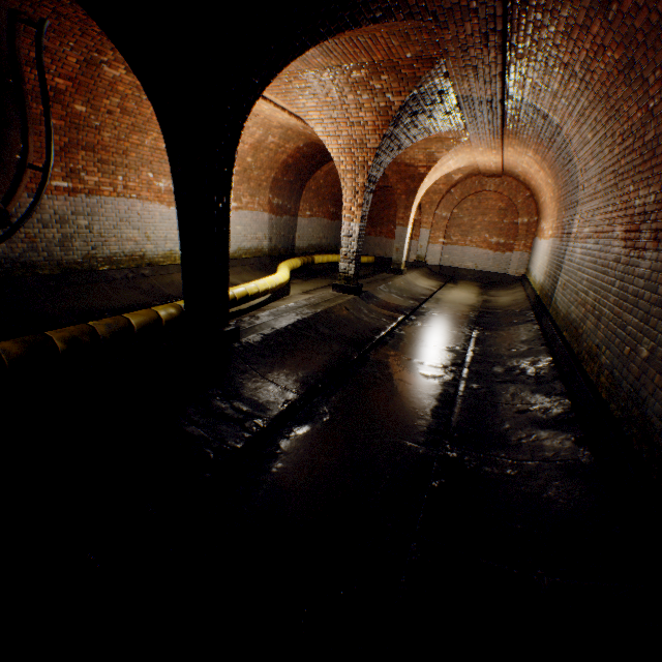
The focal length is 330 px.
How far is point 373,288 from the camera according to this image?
9938 mm

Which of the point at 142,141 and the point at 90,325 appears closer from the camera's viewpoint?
the point at 90,325

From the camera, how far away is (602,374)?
3744mm

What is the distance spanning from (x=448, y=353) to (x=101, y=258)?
26.5ft

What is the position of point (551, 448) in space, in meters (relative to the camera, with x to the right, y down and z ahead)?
(2.20, 1.17, 3.30)

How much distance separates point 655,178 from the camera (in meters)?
3.37

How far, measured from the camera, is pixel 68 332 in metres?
4.04

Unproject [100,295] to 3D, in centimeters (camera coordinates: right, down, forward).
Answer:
(-511, -79, 736)

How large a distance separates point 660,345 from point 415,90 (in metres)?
5.70

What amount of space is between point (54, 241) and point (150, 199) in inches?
97.7

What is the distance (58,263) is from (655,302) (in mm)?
9627

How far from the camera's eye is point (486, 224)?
15.9 meters

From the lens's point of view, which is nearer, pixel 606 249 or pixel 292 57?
pixel 292 57

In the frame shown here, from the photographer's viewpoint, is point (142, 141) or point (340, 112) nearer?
point (340, 112)

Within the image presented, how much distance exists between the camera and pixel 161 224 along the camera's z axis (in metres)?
8.93

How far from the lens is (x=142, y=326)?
4.85 meters

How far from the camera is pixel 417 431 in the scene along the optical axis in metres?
3.94

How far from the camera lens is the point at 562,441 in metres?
3.34

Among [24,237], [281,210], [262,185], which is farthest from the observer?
[281,210]

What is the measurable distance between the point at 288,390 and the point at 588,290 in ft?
15.5

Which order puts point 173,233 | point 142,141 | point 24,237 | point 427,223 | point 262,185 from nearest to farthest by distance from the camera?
point 24,237
point 142,141
point 173,233
point 262,185
point 427,223

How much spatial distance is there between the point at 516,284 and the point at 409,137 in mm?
8870

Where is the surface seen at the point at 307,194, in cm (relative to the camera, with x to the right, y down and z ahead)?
(-104, -607, 1478)
